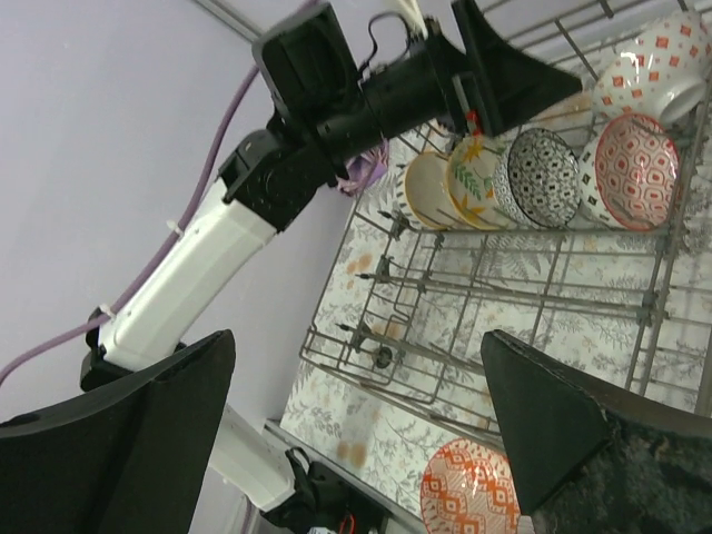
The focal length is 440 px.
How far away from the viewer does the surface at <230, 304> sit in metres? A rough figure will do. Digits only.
0.88

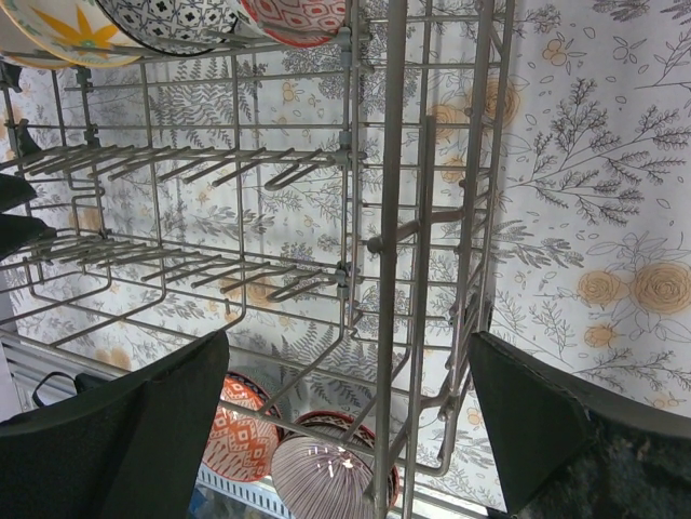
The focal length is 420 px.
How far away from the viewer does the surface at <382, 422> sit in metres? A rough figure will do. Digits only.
0.15

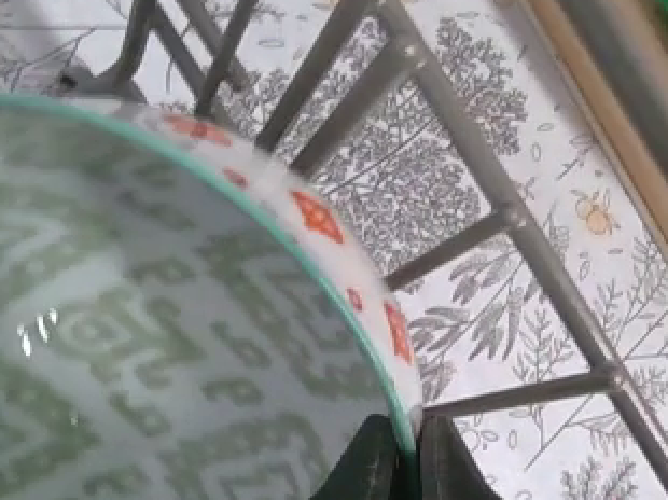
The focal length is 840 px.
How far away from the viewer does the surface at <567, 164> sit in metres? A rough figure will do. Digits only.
0.33

